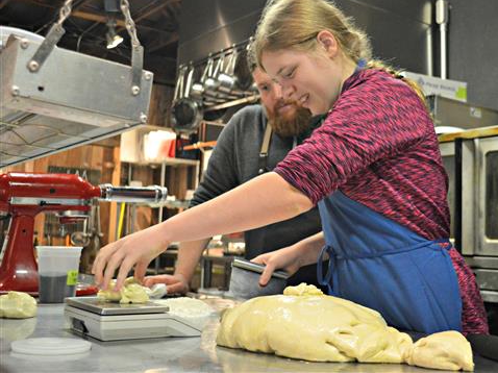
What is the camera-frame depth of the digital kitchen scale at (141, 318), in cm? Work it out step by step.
Edge pixels: (65, 314), (200, 326)
Real size across the line of sight ≈ 26.0 cm
Size in the image = √((200 - 65)² + (326 - 314)²) = 136 px
Focal length ≈ 620 px
Distance = focal length × real size / size in the image = 620 × 26.0 / 136 = 118.5 cm
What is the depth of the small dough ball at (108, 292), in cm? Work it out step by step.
Edge pixels: (96, 295), (120, 295)
Real size across the line of sight ≈ 5.1 cm
Size in the image = 120 - 96 = 24 px
Distance = focal length × real size / size in the image = 620 × 5.1 / 24 = 131.8 cm
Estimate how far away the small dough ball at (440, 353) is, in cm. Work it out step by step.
Edge pixels: (407, 351), (473, 354)
Real size across the line of sight ≈ 10.3 cm
Size in the image = √((473 - 407)² + (354 - 351)²) = 66 px
Distance = focal length × real size / size in the image = 620 × 10.3 / 66 = 96.8 cm
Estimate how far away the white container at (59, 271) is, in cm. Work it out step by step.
Edge pixels: (59, 246), (59, 303)
Real size across the line of sight ≈ 16.0 cm
Size in the image = 303 - 246 = 57 px
Distance = focal length × real size / size in the image = 620 × 16.0 / 57 = 174.0 cm
